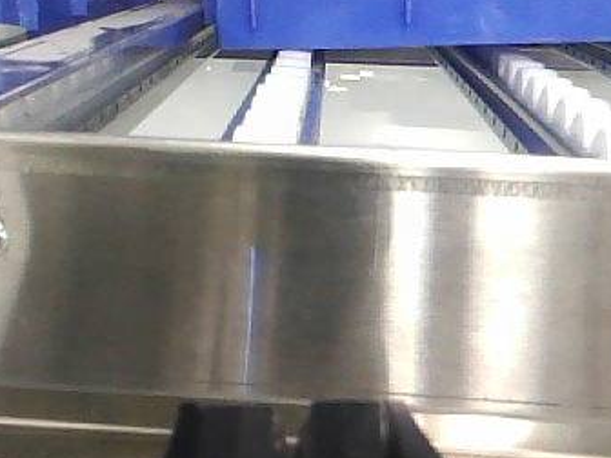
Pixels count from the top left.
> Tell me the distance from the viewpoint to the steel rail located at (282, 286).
The distance between the lens and the steel rail located at (282, 286) is 214 mm.
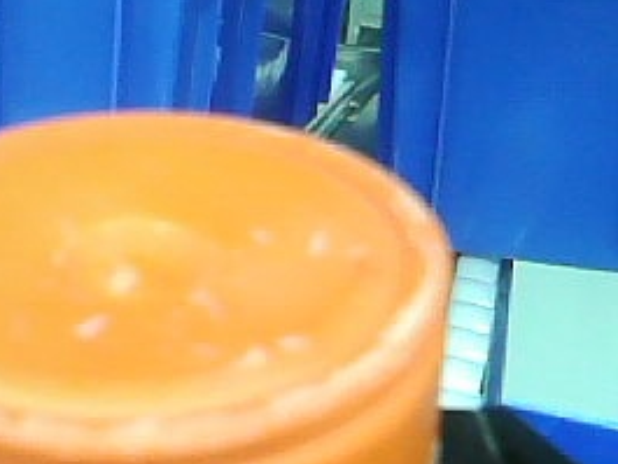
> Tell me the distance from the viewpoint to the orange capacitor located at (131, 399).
The distance between the lens and the orange capacitor located at (131, 399) is 70 mm.
